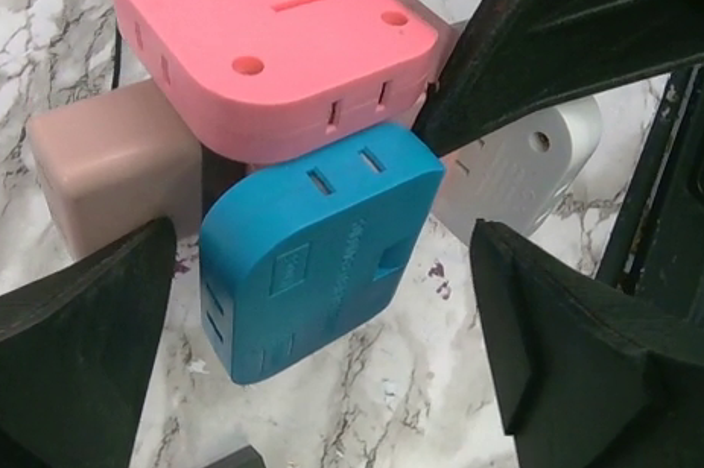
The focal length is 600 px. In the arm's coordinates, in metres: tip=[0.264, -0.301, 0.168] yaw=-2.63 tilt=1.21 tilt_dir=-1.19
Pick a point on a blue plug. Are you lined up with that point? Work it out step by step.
Blue plug: at (306, 245)
Going straight down, the gripper lands at: (326, 236)
Offset right in the image ~ -0.012 m
Offset up in the image ~ -0.008 m
Image right, in the arm's axes = (cos(yaw), sin(yaw)) = (cos(-2.63), sin(-2.63)) = (-0.872, -0.490)
Image up, in the arm's axes = (-sin(yaw), cos(yaw)) = (0.490, -0.872)
Move = offset right * image right + offset up * image up = -0.012 * (-0.872, -0.490) + (-0.008) * (0.490, -0.872) = (0.007, 0.013) m
Target = tip + move = (0.264, -0.301) + (0.007, 0.013) = (0.271, -0.288) m
Distance to move = sqrt(0.007**2 + 0.013**2) = 0.015 m
Lined up (within 0.02 m)? 0.015 < 0.02, so yes
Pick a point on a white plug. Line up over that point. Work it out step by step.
White plug: at (508, 177)
Going straight down, the gripper lands at: (326, 236)
Offset right in the image ~ 0.054 m
Offset up in the image ~ 0.021 m
Image right, in the arm's axes = (cos(yaw), sin(yaw)) = (cos(-2.63), sin(-2.63)) = (-0.872, -0.490)
Image up, in the arm's axes = (-sin(yaw), cos(yaw)) = (0.490, -0.872)
Move = offset right * image right + offset up * image up = 0.054 * (-0.872, -0.490) + 0.021 * (0.490, -0.872) = (-0.037, -0.045) m
Target = tip + move = (0.264, -0.301) + (-0.037, -0.045) = (0.227, -0.346) m
Distance to move = sqrt((-0.037)**2 + (-0.045)**2) = 0.058 m
Lined up already (within 0.02 m)? 0.058 >= 0.02, so no
